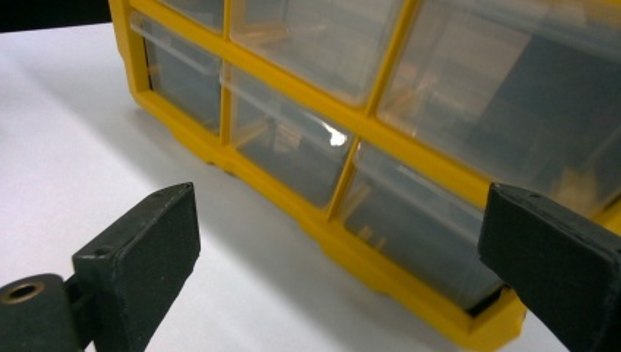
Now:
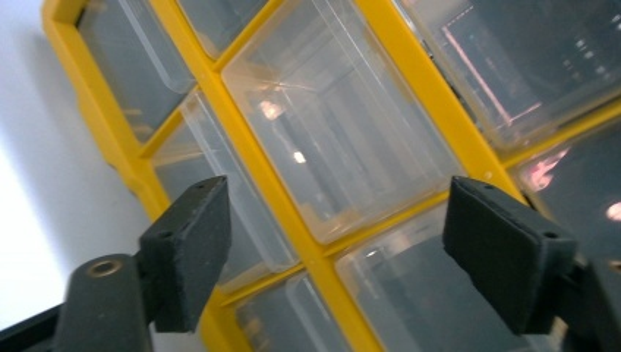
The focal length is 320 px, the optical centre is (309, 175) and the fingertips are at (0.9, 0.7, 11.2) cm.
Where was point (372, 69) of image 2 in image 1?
out of view
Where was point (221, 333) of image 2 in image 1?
[342, 243]
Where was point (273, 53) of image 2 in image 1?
out of view
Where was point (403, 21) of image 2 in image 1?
out of view
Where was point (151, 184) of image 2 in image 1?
[238, 159]
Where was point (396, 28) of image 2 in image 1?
out of view
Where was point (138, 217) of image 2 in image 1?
[243, 190]
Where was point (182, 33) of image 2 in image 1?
[196, 32]
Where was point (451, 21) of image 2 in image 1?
out of view
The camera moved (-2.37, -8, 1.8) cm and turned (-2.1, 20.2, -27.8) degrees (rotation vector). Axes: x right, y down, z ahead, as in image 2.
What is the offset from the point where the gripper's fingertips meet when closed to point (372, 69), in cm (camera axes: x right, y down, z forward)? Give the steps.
In image 1: out of view, so can't triangulate
Depth: about 13.7 cm
Right of the camera = (x - centre x) * depth / focal length = (372 - 309) * 13.7 / 320 = 2.7 cm
Down from the camera = (y - centre y) * depth / focal length = (69 - 175) * 13.7 / 320 = -4.5 cm
From the fingertips = (right, down, depth) - fingertips = (2.7, -4.5, 13.7) - (0.9, 0.7, 11.2) = (1.8, -5.2, 2.5) cm
Would the fingertips close on that exact spot? no
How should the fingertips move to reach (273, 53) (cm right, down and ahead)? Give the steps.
In image 1: out of view, so can't triangulate
Depth: about 16.6 cm
Right of the camera = (x - centre x) * depth / focal length = (273 - 309) * 16.6 / 320 = -1.9 cm
Down from the camera = (y - centre y) * depth / focal length = (53 - 175) * 16.6 / 320 = -6.3 cm
From the fingertips = (right, down, depth) - fingertips = (-1.9, -6.3, 16.6) - (0.9, 0.7, 11.2) = (-2.8, -7.0, 5.4) cm
Would the fingertips close on that exact spot? no
